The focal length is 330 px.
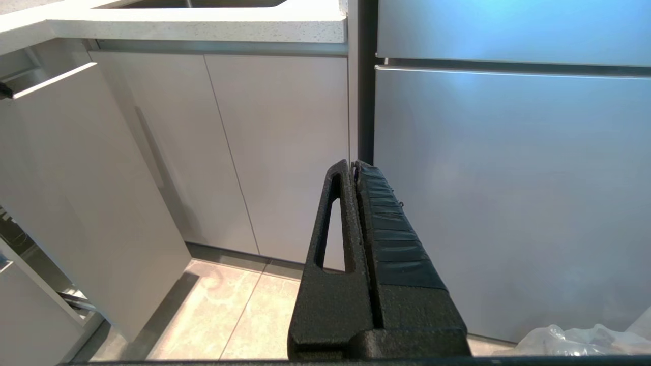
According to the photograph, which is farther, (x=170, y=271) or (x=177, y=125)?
(x=170, y=271)

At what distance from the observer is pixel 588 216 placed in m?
0.589

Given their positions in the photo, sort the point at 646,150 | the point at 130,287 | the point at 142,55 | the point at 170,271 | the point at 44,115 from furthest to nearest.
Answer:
the point at 170,271 > the point at 130,287 > the point at 142,55 > the point at 44,115 > the point at 646,150

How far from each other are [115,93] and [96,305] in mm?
527

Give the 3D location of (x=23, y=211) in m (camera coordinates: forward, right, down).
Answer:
(0.613, -0.570, 0.052)

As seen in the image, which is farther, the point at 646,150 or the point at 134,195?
the point at 134,195

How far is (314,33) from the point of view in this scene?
60.0 centimetres

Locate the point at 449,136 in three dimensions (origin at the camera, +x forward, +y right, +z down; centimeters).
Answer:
(57.4, 21.7, -8.3)

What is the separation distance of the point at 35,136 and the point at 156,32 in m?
0.308

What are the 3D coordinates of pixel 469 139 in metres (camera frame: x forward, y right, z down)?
(0.568, 0.250, -0.077)

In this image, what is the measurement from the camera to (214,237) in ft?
3.593

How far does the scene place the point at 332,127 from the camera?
0.718 meters

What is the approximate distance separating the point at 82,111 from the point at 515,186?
884mm

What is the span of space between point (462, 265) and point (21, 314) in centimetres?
103.4

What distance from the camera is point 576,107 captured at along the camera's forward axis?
1.611ft

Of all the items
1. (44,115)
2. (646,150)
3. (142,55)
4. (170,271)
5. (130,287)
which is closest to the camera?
(646,150)

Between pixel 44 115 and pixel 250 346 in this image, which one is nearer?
pixel 44 115

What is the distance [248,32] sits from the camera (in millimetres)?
630

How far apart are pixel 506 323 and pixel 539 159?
1.615 feet

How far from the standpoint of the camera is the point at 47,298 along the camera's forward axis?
0.818 metres

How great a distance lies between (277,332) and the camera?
97.7 centimetres

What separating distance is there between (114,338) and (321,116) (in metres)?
0.927

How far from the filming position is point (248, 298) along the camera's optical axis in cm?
106.7
